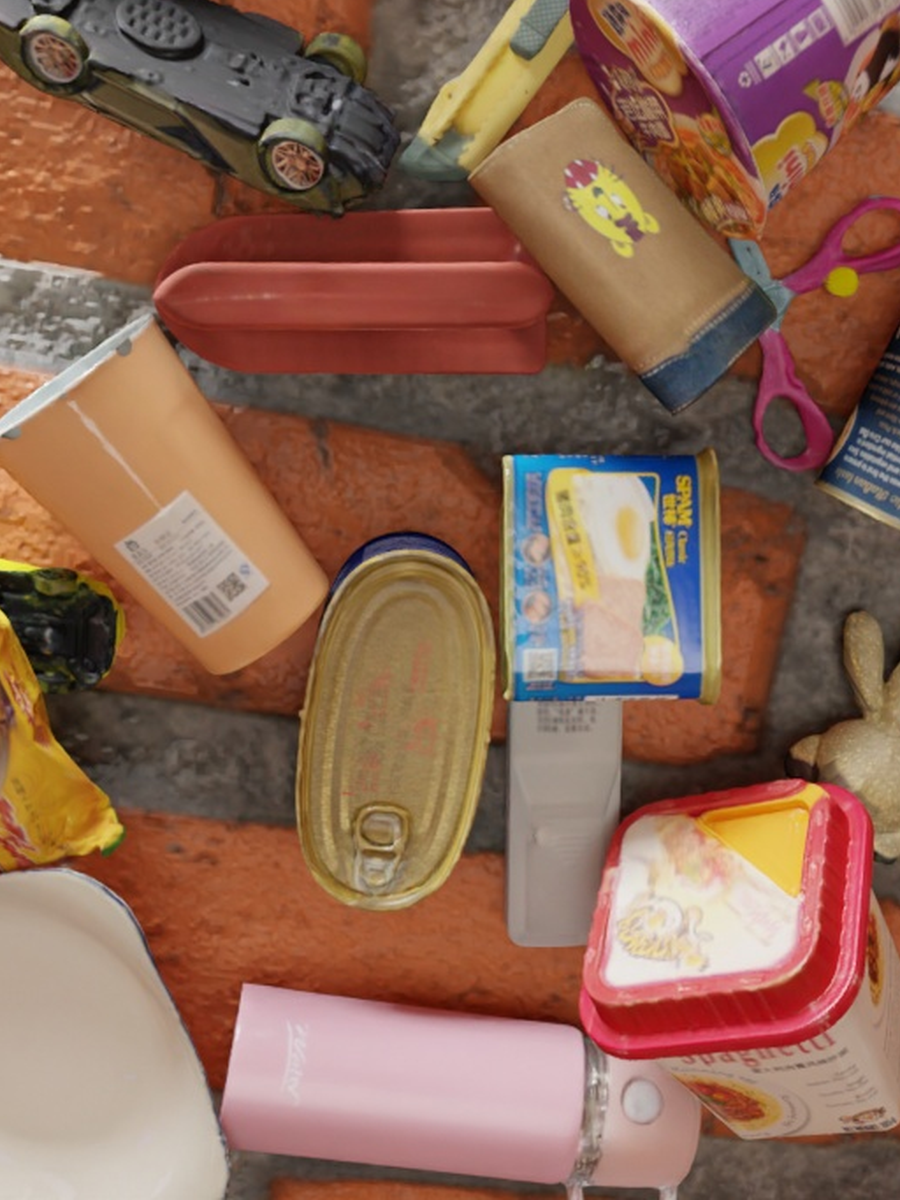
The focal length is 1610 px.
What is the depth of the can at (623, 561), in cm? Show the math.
Edge pixels: (614, 455), (614, 699)
True span parallel to the image plane ≈ 9.7 cm
Span in the image = 699 - 455 = 244 px
Distance = focal length * true span / span in the image = 1610 * 9.7 / 244 = 64.0 cm
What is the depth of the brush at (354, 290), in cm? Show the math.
Edge pixels: (152, 293), (555, 293)
True span parallel to the image plane ≈ 15.0 cm
Span in the image = 555 - 152 = 403 px
Distance = focal length * true span / span in the image = 1610 * 15.0 / 403 = 59.9 cm
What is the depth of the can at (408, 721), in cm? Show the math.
Edge pixels: (427, 534), (360, 909)
True span parallel to the image plane ≈ 15.3 cm
Span in the image = sqrt((427 - 360)^2 + (909 - 534)^2) = 381 px
Distance = focal length * true span / span in the image = 1610 * 15.3 / 381 = 64.7 cm
